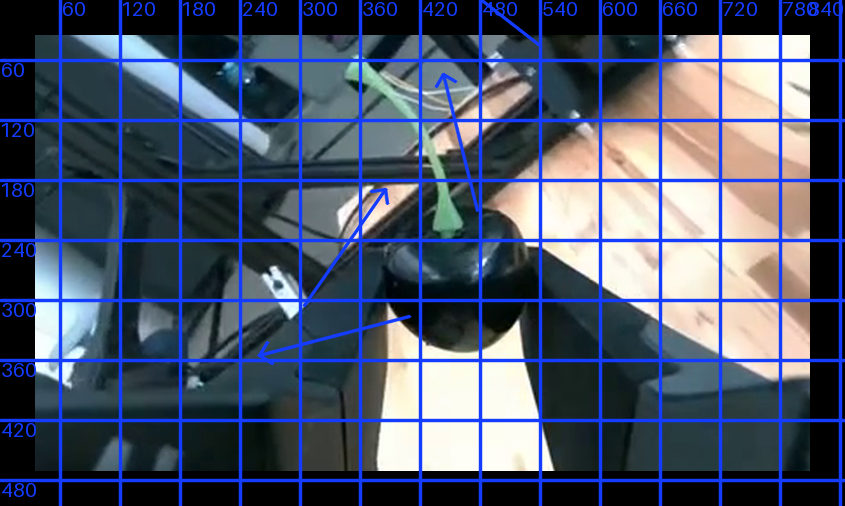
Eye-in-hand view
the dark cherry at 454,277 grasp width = 26 mm
